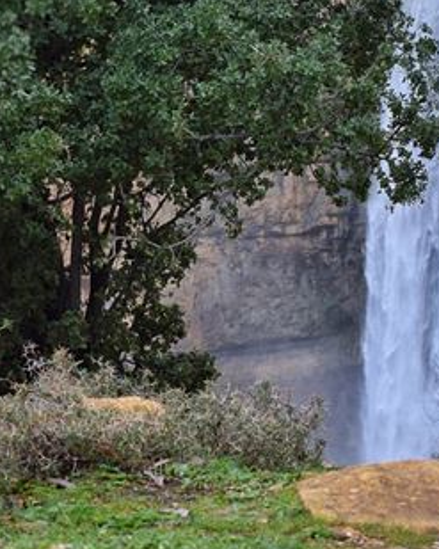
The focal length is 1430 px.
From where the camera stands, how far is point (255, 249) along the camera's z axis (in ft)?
150

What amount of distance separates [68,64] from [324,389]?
1248 inches

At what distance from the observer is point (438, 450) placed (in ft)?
102

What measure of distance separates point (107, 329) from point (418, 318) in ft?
68.4

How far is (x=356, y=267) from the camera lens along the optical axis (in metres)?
45.6

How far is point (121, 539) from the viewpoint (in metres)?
9.03

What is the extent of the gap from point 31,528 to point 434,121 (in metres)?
8.37

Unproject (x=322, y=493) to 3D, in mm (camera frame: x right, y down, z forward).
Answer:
(764, 1619, 10546)

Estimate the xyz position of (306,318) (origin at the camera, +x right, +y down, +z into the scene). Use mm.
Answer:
(2772, 1417, 45564)

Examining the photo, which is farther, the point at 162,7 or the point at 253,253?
the point at 253,253

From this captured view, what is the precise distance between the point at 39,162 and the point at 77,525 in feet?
10.1

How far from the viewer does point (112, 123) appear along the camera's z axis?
13.0 m

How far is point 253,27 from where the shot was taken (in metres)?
13.3

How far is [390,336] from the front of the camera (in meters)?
36.7

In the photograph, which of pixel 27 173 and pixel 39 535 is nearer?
pixel 39 535

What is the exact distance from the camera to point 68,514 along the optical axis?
9.63 m

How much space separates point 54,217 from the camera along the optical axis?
14.0m

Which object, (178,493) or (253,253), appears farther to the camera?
(253,253)

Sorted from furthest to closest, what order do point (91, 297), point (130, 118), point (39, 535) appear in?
point (91, 297)
point (130, 118)
point (39, 535)

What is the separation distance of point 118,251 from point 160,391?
6.85 ft

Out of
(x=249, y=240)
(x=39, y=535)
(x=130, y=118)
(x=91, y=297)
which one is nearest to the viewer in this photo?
(x=39, y=535)

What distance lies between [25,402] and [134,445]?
38.1 inches

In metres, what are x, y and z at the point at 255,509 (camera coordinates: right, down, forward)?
(0.26, 1.70, 10.32)
